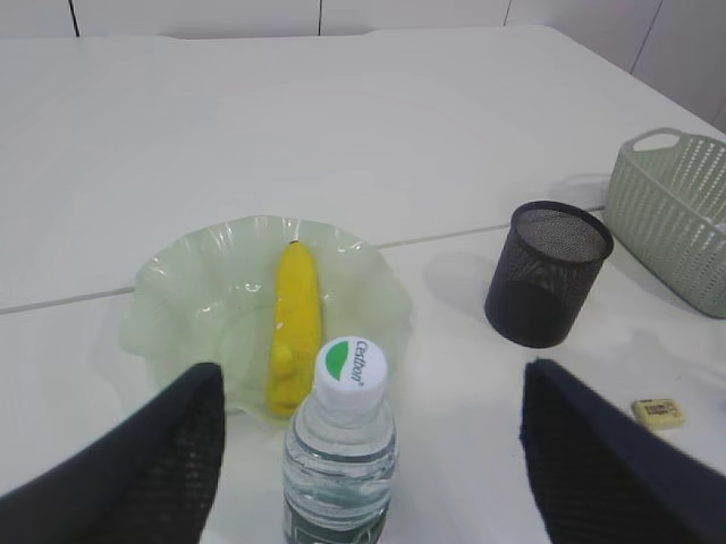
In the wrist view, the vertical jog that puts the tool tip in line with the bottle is 0.10 m down.
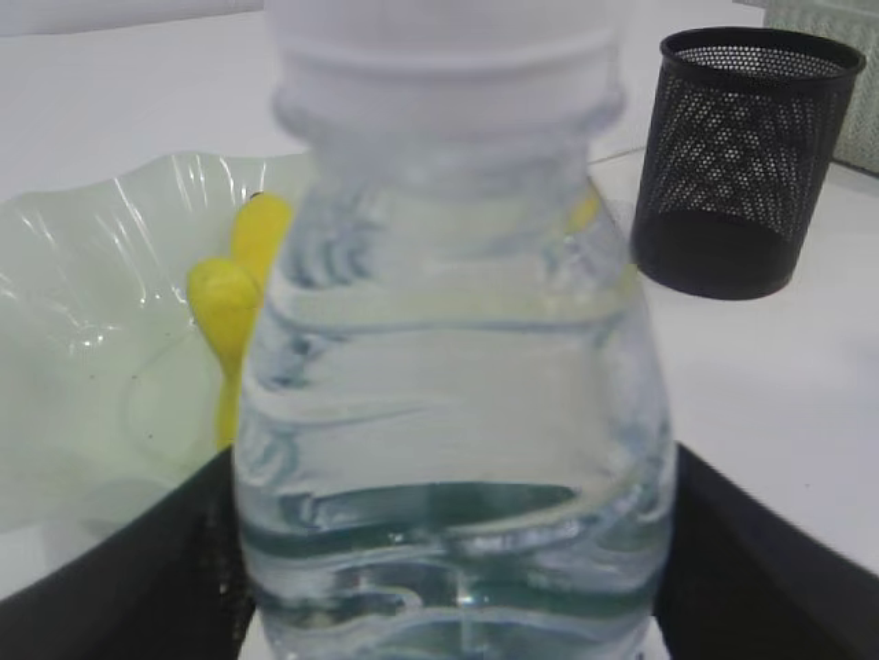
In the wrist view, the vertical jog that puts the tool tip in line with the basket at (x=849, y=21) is 0.09 m up.
